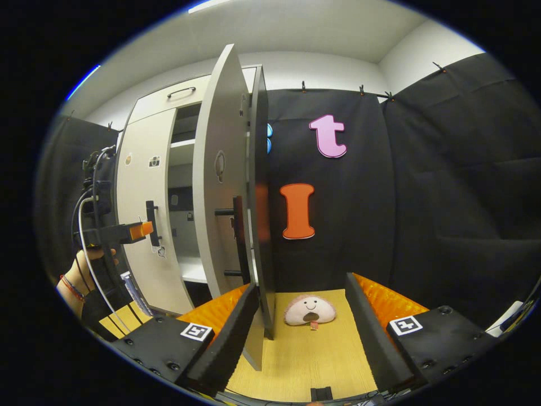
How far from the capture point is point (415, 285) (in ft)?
1.933

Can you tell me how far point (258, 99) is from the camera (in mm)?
447

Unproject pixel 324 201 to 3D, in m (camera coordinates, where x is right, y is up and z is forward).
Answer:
(0.255, 0.008, 0.822)

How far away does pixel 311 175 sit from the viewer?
2.720 ft

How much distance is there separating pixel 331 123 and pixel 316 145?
0.164 metres

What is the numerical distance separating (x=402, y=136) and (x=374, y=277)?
2.880 ft

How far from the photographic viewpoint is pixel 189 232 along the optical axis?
71.3 cm

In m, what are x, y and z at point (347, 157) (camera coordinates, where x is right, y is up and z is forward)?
(0.370, 0.257, 0.802)

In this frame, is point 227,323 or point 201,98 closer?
point 227,323

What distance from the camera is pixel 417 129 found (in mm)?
597

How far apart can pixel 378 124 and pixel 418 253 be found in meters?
0.802

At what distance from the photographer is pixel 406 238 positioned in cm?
70.5

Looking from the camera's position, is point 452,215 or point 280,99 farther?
point 280,99

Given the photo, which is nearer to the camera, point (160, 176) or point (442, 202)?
point (160, 176)

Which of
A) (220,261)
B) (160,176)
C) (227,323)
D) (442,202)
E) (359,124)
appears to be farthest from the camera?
(359,124)

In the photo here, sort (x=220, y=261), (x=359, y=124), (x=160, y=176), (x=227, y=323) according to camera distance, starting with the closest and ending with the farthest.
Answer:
1. (x=227, y=323)
2. (x=220, y=261)
3. (x=160, y=176)
4. (x=359, y=124)

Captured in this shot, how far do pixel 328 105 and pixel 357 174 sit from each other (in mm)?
465

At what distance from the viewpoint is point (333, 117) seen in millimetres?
813

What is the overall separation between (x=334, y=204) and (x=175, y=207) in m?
0.728

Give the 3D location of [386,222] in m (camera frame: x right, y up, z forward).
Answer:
(0.578, -0.110, 0.763)

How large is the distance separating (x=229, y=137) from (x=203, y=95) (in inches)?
12.82

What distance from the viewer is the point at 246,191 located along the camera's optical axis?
43.0 cm

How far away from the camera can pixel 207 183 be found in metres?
0.207
